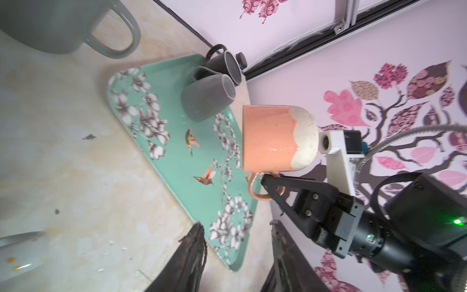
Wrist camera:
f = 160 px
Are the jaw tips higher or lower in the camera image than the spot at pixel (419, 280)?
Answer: Higher.
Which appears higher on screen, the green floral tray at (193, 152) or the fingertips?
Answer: The green floral tray at (193, 152).
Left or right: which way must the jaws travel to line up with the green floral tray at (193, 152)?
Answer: left
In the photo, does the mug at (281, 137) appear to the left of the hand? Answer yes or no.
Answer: No.
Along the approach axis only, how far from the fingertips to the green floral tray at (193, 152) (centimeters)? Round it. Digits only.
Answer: 24
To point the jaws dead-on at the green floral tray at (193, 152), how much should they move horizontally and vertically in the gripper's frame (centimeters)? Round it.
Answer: 9 left; 9 down
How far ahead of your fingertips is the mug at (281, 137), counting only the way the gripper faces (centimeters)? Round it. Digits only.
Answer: 11
